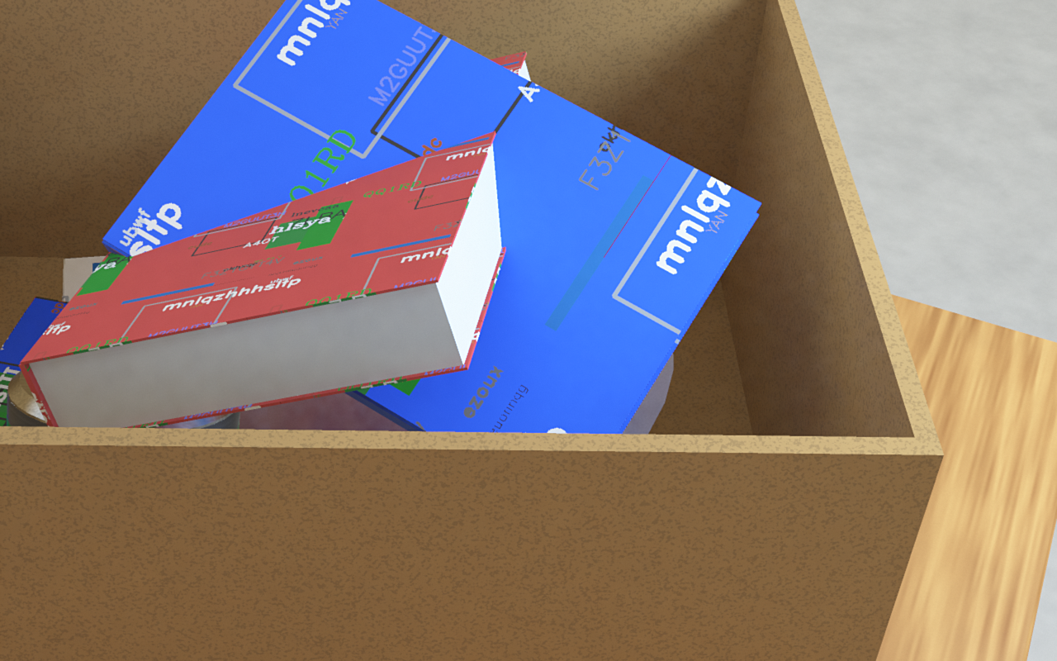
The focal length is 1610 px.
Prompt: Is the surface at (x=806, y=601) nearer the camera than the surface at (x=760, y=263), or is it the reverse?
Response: The surface at (x=806, y=601)

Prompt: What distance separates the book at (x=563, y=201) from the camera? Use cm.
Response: About 59.9 cm

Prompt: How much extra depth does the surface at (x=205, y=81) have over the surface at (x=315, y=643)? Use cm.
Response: About 19.3 cm

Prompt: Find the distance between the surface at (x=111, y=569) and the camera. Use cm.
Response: About 51.4 cm

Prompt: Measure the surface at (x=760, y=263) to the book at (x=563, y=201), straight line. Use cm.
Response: About 15.8 cm

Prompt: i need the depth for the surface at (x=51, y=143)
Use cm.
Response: About 75.5 cm

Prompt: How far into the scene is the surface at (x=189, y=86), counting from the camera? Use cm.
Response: About 73.8 cm

